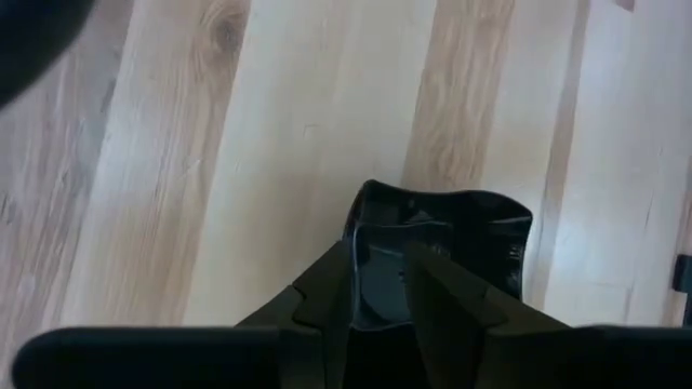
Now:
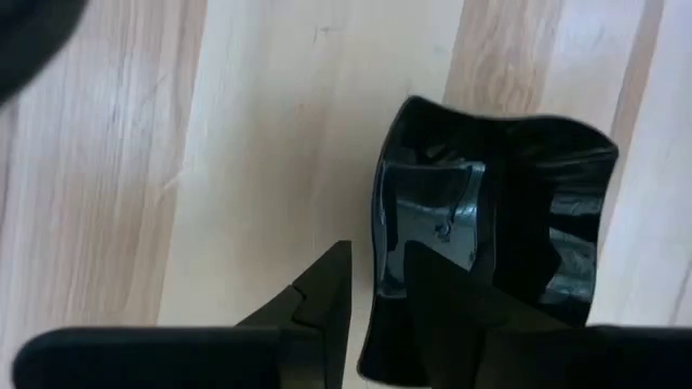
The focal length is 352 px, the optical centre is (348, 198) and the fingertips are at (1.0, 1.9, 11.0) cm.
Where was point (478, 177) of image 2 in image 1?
[433, 232]
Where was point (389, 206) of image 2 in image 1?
[359, 257]
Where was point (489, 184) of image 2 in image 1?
[442, 237]
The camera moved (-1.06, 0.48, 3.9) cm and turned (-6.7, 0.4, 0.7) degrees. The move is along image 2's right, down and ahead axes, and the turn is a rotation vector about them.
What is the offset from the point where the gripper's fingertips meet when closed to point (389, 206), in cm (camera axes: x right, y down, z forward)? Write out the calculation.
In image 1: (359, 257)
Lens distortion: small
Without the rotation = (359, 257) rotated by (6.7, -0.4, -0.7) degrees = (357, 215)
Disparity in x = 357 - 389 = -32 px
Pixels from centre = 357 - 348 = 9 px
Depth = (focal length × move right - pixels from centre × move ahead) / disparity = (352 × (-1.06) - 9 × 3.9) / (-32) = (-373.12 - 35.1) / (-32) = -408.22 / (-32) = 12.8 cm
Right of the camera = (x - centre x) × depth / focal length = (389 - 348) × 12.8 / 352 = 1.5 cm
Down from the camera = (y - centre y) × depth / focal length = (206 - 198) × 12.8 / 352 = 0.3 cm
From the fingertips = (right, down, depth) - fingertips = (1.5, 0.3, 12.8) - (1.0, 1.9, 11.0) = (0.5, -1.6, 1.8) cm
Between the fingers? no
